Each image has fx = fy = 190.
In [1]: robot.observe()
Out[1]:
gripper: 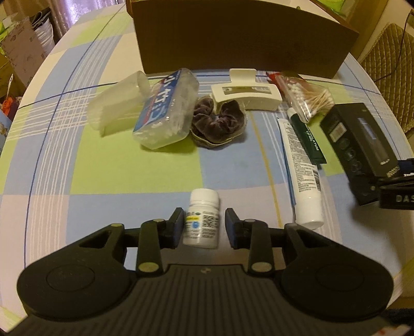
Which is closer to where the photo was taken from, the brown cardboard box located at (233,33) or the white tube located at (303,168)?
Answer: The white tube
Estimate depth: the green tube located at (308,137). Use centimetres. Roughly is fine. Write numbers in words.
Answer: Twenty centimetres
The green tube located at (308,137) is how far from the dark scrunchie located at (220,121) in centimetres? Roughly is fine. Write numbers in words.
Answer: Eleven centimetres
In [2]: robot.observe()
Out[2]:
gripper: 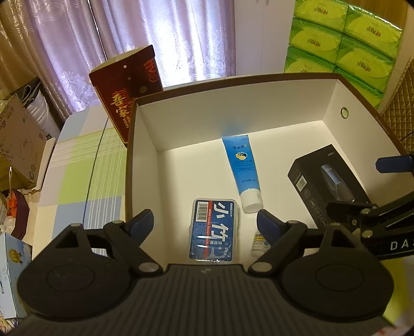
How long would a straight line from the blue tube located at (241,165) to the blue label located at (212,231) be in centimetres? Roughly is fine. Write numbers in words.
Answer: Twelve centimetres
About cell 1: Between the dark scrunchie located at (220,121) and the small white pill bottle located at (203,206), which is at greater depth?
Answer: The dark scrunchie
